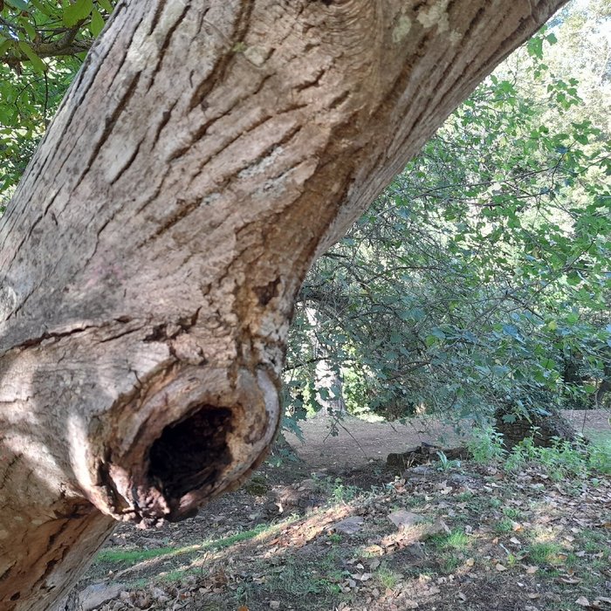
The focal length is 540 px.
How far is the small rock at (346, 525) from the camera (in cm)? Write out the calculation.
Edges: (332, 530), (363, 522)
True size ≈ 26.9 cm
Size in pixels = √((363 − 332)² + (530 − 522)²) = 32 px
Distance = focal length × true size ÷ size in pixels = 540 × 26.9 ÷ 32 = 453.9 cm
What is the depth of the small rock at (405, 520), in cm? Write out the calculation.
Edges: (392, 523), (421, 515)
True size ≈ 24.0 cm
Size in pixels = √((421 − 392)² + (523 − 515)²) = 30 px
Distance = focal length × true size ÷ size in pixels = 540 × 24.0 ÷ 30 = 432.0 cm
